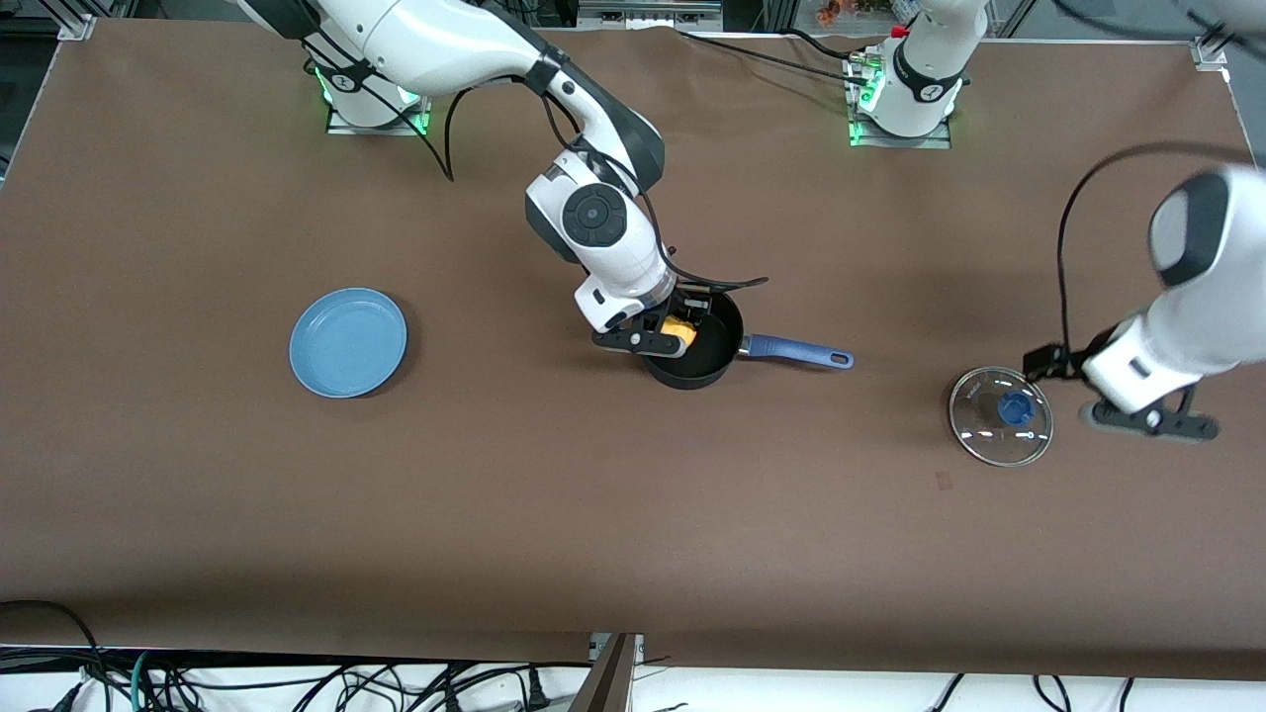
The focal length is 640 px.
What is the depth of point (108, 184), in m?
1.218
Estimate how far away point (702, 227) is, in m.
1.190
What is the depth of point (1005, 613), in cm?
97.9
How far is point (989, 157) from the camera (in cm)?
123.6
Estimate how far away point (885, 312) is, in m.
1.135
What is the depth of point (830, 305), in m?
1.141
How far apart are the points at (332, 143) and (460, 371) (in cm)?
54.1
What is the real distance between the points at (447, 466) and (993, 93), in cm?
126.0
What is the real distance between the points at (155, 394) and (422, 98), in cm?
72.1
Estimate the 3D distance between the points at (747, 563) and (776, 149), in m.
0.764
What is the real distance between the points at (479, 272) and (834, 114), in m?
0.756
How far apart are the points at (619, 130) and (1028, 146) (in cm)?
95.5
